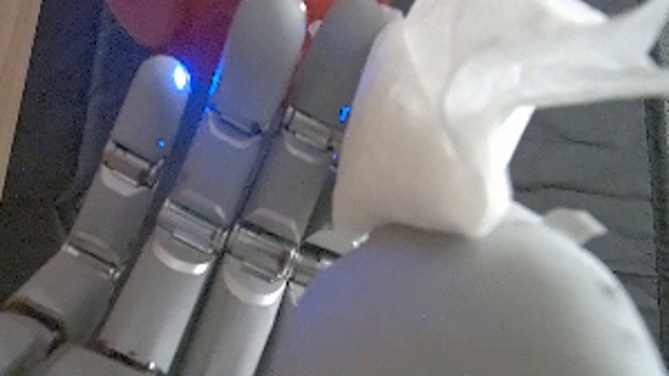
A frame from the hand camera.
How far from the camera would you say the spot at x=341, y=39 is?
12 centimetres
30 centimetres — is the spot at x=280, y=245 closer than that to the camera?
Yes
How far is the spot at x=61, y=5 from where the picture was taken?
55 centimetres
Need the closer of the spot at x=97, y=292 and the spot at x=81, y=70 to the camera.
The spot at x=97, y=292
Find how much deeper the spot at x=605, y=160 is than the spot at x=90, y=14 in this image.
19 centimetres
